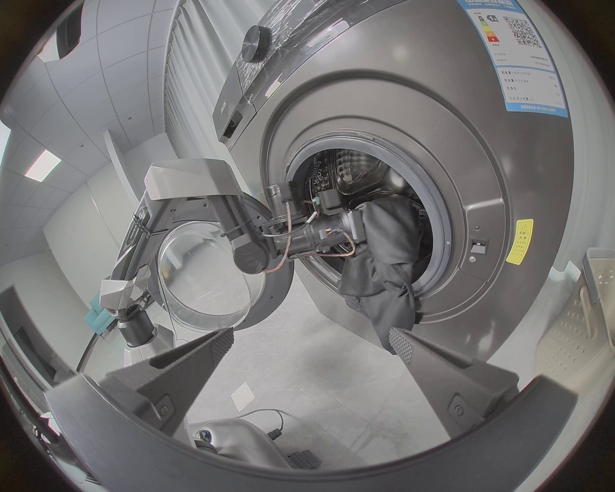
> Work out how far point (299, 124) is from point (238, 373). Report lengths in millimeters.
891 mm.
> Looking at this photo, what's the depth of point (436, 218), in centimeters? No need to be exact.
16 cm.
